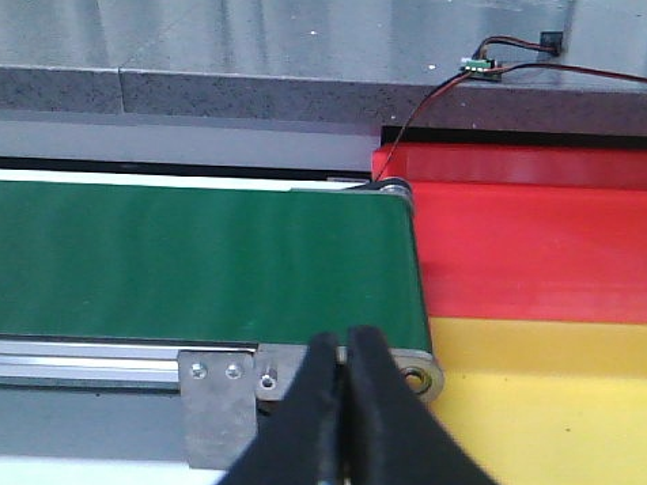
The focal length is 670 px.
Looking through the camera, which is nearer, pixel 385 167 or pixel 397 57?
pixel 385 167

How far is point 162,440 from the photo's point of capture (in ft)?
1.118

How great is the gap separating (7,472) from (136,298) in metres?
0.098

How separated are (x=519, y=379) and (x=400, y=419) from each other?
12.29 inches

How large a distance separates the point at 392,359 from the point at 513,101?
0.486 m

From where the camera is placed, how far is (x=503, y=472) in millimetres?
321

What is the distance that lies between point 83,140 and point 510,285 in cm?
39.5

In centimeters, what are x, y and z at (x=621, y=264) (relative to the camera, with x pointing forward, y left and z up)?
(48.5, -21.6, -1.6)

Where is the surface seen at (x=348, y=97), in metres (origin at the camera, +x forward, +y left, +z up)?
(0.553, -0.021, 0.122)

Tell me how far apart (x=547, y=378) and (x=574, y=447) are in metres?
0.048

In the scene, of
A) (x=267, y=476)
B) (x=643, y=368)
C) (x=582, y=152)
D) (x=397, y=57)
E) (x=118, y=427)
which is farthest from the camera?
(x=397, y=57)

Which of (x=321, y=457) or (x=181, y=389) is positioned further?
(x=181, y=389)

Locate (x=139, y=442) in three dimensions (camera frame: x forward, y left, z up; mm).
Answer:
(340, 90, -97)

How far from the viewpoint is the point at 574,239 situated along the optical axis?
51.2 cm

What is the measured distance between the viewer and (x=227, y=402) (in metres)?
0.305

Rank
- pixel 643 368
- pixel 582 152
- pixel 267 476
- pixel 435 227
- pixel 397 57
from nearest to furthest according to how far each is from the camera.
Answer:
pixel 267 476
pixel 643 368
pixel 435 227
pixel 582 152
pixel 397 57

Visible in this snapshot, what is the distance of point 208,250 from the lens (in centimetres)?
36.1

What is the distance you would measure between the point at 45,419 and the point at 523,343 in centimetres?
25.6

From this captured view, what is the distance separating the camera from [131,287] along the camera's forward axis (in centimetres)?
33.1

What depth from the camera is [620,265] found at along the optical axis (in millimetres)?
483

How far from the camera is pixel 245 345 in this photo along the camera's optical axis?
29.5cm

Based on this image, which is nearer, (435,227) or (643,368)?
(643,368)

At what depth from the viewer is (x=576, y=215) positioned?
54.7 centimetres
